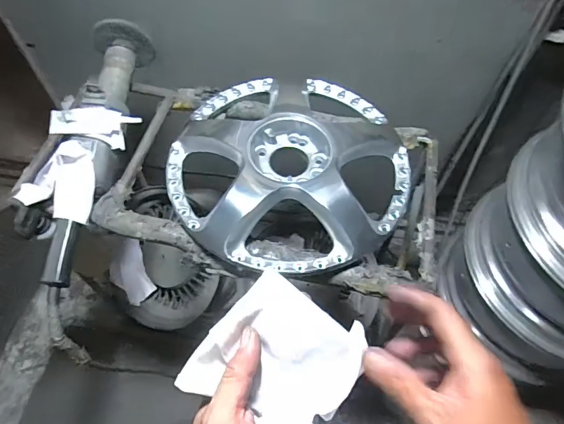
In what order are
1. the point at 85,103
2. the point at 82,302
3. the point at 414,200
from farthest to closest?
the point at 82,302
the point at 414,200
the point at 85,103

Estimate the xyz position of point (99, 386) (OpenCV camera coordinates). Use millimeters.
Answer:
(-493, 472, 1128)

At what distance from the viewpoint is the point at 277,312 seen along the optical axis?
1.127 feet

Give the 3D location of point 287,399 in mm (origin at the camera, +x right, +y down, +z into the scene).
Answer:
(4, 155, 346)

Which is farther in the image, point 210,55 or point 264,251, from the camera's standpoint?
point 210,55

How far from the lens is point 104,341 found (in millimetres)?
1241

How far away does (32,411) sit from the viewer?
3.862 ft

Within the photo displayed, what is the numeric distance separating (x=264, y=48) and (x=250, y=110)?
55.1cm

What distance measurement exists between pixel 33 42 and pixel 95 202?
58.4cm

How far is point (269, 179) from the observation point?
711mm

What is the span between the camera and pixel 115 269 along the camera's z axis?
1156 millimetres

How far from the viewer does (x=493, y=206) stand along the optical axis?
964 millimetres

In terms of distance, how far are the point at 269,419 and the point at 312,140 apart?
1.712 ft

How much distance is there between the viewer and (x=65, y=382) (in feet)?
3.866

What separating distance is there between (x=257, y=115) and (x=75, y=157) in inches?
13.98

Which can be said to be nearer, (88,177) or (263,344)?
(263,344)

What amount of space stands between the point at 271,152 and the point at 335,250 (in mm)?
228

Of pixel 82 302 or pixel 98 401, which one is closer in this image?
pixel 98 401

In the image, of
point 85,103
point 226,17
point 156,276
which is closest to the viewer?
point 85,103

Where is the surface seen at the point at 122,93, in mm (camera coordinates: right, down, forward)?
(-311, -230, 812)

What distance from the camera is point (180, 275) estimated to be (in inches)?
42.70

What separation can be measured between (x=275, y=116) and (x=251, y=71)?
0.669 m

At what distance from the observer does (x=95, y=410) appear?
1123 mm
